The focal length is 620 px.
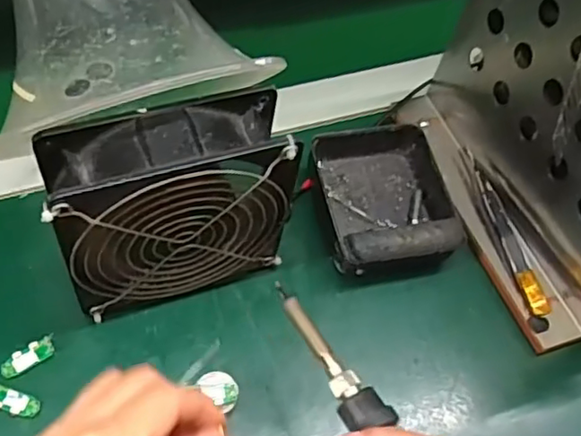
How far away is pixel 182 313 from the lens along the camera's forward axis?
36.5 centimetres

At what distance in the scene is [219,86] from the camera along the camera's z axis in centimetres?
29.3

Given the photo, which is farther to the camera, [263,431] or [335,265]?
[335,265]

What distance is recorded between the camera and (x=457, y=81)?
17.07 inches

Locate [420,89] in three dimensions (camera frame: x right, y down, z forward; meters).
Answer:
(0.096, -0.096, 0.468)

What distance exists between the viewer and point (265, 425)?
0.332 metres

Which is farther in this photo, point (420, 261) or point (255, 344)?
point (420, 261)

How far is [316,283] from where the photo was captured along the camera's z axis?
385mm

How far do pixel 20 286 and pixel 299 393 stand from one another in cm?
17.6

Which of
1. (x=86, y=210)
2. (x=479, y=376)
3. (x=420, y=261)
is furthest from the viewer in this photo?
(x=420, y=261)

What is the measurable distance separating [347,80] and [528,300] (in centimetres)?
21.6

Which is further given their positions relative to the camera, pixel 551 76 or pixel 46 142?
pixel 551 76

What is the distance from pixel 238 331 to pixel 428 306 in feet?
0.394

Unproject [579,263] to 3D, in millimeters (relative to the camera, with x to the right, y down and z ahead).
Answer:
(176, 28, 392)

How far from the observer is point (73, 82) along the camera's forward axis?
27.9 centimetres

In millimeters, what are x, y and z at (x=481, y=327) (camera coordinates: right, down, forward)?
(116, 67, 387)

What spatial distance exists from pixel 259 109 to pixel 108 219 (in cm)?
9.4

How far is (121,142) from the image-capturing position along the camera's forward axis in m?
0.280

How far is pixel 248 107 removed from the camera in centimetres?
30.8

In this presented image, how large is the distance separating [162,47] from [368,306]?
0.194 metres

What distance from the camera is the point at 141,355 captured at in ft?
1.128

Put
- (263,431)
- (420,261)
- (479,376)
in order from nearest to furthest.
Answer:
(263,431) → (479,376) → (420,261)

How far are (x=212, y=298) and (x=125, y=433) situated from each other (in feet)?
0.489
